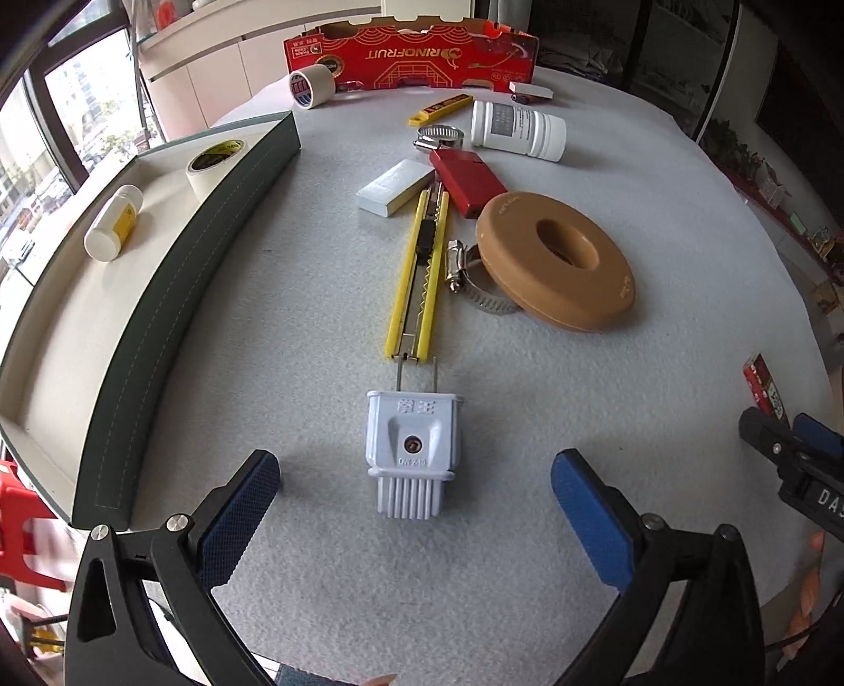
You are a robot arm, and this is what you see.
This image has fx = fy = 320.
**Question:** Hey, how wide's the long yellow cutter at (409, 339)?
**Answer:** 1.7 cm

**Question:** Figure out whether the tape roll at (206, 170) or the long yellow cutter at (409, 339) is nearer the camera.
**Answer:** The long yellow cutter

